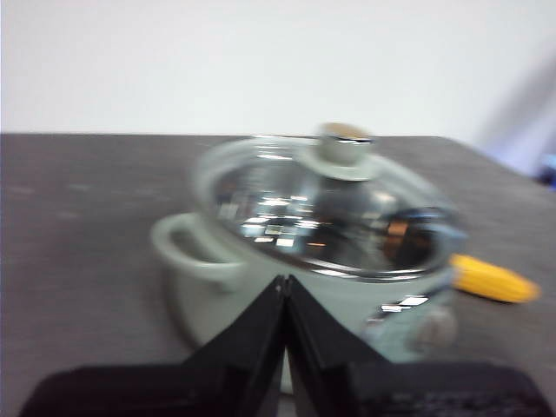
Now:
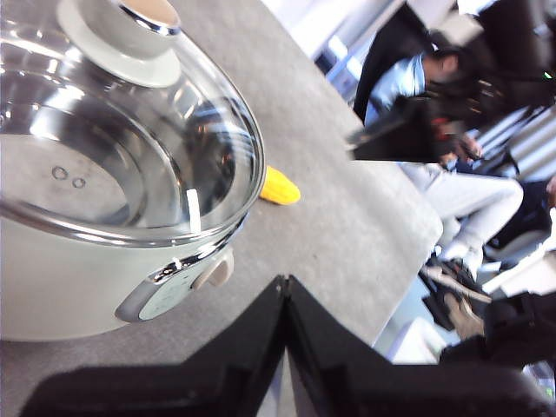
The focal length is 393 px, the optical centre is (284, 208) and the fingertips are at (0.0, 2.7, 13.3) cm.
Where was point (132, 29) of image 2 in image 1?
[340, 147]
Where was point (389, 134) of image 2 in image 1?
out of view
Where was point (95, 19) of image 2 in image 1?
[323, 151]
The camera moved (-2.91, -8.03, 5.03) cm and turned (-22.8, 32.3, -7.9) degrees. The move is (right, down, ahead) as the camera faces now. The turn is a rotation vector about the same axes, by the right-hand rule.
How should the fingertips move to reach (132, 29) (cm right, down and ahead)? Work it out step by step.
In image 1: (340, 147)
Lens distortion: small
With the camera's turn undone = (340, 147) rotated by (22.8, -32.3, 7.9) degrees = (118, -59)
Disparity in y = -59 - 29 = -88 px
Pixels from centre = -59 - 208 = -267 px
Depth = (focal length · move down - pixels from centre · move ahead) / disparity = (393 · (-8.03) - (-267) · 5.03) / (-88) = (-3155.79 - (-1343.01)) / (-88) = -1812.78 / (-88) = 20.6 cm
Right of the camera = (x - centre x) · depth / focal length = (132 - 284) · 20.6 / 393 = -8.0 cm
Down from the camera = (y - centre y) · depth / focal length = (29 - 208) · 20.6 / 393 = -9.4 cm
Offset = (right, down, depth) - fingertips = (-8.0, -9.4, 20.6) - (0.0, 2.7, 13.3) = (-8.0, -12.1, 7.3) cm
Between the fingers? no
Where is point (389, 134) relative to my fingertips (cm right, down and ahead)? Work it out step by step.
In image 1: out of view, so can't triangulate
Depth ≈ 36.1 cm
Right of the camera = (x - centre x) · depth / focal length = (389 - 284) · 36.1 / 393 = 9.6 cm
Down from the camera = (y - centre y) · depth / focal length = (134 - 208) · 36.1 / 393 = -6.8 cm
Offset = (right, down, depth) - fingertips = (9.6, -6.8, 36.1) - (0.0, 2.7, 13.3) = (9.6, -9.5, 22.8) cm
Between the fingers? no
